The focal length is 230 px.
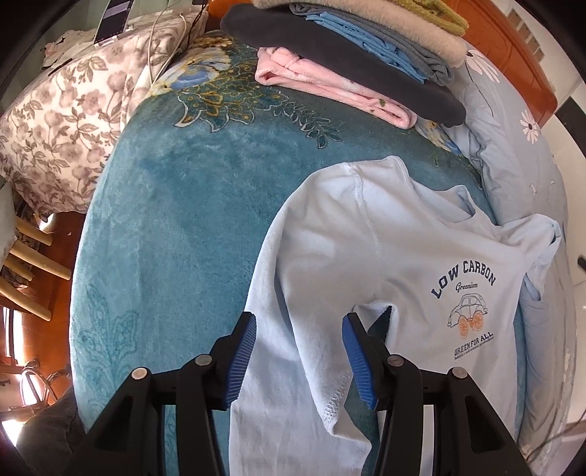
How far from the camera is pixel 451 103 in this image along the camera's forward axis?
244mm

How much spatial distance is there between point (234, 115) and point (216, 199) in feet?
0.427

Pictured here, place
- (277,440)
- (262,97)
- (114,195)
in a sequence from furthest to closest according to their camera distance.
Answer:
(262,97), (114,195), (277,440)

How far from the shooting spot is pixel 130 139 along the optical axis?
0.597 ft

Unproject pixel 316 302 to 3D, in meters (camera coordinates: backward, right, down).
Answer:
(-0.162, 0.015, 0.033)

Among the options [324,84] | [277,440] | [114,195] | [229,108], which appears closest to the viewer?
[277,440]

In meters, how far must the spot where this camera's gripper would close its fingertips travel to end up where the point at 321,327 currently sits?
0.031

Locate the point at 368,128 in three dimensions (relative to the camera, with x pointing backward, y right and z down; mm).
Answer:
(-295, 111, -200)

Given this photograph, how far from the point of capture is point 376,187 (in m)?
0.218

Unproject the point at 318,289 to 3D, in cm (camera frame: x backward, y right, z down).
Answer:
(-16.7, 1.6, 2.4)

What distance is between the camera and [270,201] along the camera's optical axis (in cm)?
19.4

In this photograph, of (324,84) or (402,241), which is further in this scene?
(324,84)

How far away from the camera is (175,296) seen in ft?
0.476

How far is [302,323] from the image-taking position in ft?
0.492

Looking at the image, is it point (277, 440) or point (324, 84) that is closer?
point (277, 440)

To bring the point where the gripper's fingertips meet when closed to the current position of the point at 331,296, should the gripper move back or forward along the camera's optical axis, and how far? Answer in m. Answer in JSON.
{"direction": "forward", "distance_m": 0.038}

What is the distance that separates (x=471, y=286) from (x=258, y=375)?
251mm

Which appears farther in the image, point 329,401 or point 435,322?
point 435,322

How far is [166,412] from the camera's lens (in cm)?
11.2

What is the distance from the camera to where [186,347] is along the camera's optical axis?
0.442 feet

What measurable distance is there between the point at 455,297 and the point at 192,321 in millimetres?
255

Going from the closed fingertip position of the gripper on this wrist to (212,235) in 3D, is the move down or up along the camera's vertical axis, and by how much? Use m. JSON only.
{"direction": "up", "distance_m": 0.052}

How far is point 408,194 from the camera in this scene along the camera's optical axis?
0.228 m

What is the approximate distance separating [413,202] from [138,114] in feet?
1.201

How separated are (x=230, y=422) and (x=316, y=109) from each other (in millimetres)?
373

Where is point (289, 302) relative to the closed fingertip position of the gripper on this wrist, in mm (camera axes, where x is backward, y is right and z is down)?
(-25, -4, -3)

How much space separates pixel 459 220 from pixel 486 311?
0.129 meters
